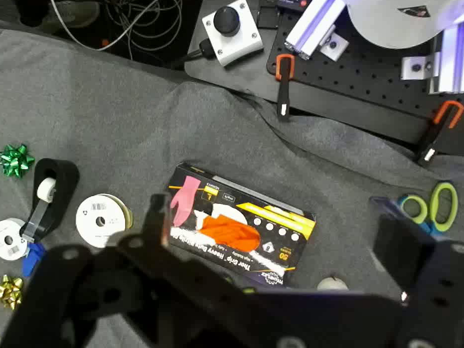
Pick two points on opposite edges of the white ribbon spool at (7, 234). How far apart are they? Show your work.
Real size ≈ 8.3 cm
Edges: (5, 219), (11, 260)
Apparent size = √((11 - 5)² + (260 - 219)²) = 41 px
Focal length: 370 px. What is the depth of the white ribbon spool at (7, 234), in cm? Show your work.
Depth = focal length × real size / apparent size = 370 × 8.3 / 41 = 74.9 cm
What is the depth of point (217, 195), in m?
0.601
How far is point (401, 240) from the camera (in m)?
0.133
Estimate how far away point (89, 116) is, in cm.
69.9
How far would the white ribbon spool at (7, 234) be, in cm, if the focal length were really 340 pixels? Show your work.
Depth = focal length × real size / apparent size = 340 × 8.3 / 41 = 68.8 cm
